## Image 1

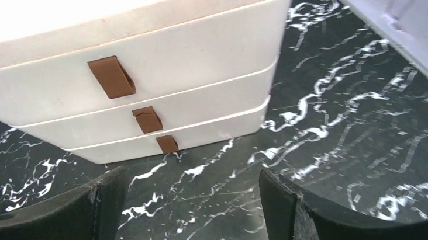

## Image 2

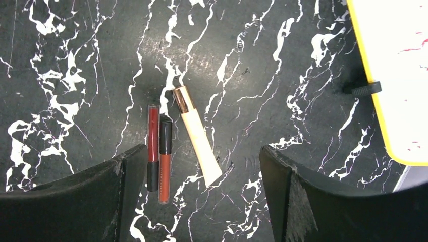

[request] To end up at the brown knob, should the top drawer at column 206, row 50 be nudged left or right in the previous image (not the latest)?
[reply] left
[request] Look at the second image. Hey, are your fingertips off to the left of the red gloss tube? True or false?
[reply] false
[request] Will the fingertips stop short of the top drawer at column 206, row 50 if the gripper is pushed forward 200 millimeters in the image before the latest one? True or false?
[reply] false
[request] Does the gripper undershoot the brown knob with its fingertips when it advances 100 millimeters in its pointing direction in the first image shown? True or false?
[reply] false
